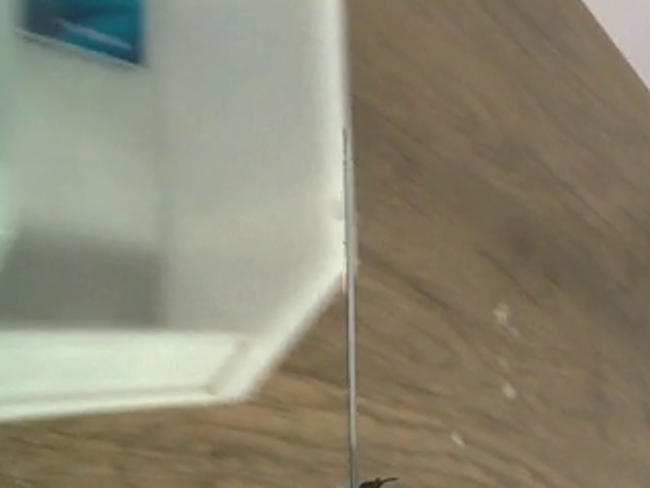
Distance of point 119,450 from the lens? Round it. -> Approximately 27 centimetres
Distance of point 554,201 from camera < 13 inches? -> No
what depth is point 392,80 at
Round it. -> Approximately 41 centimetres
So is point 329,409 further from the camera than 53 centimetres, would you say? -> No
